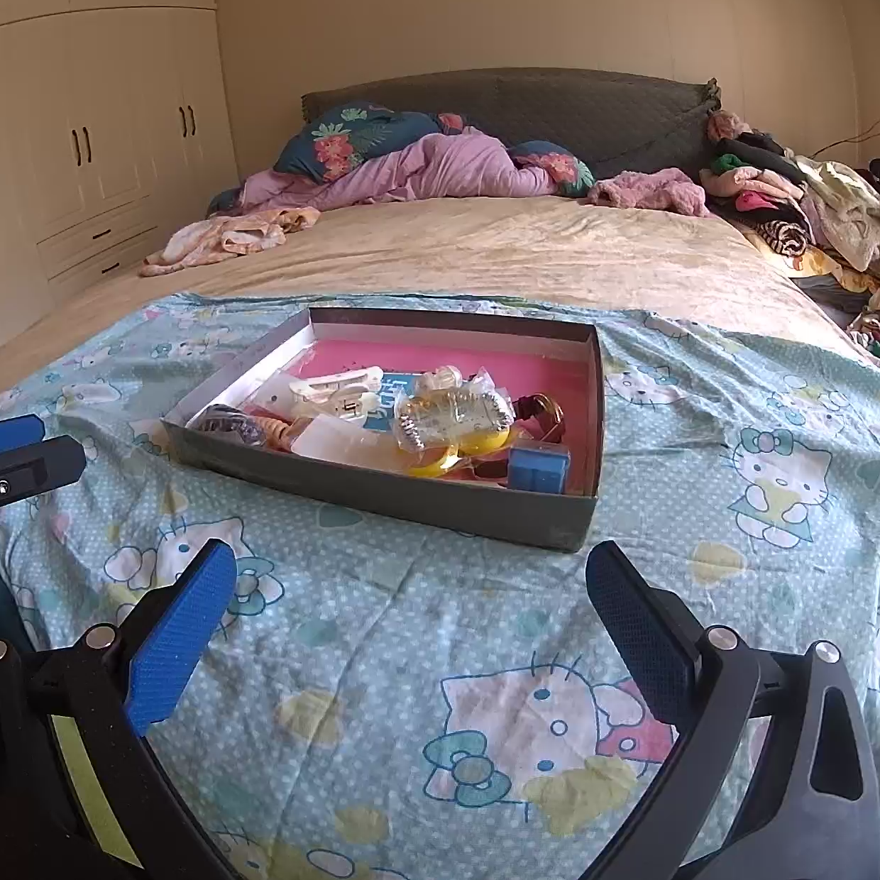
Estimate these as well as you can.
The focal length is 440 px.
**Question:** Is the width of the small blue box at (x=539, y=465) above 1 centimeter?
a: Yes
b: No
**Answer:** a

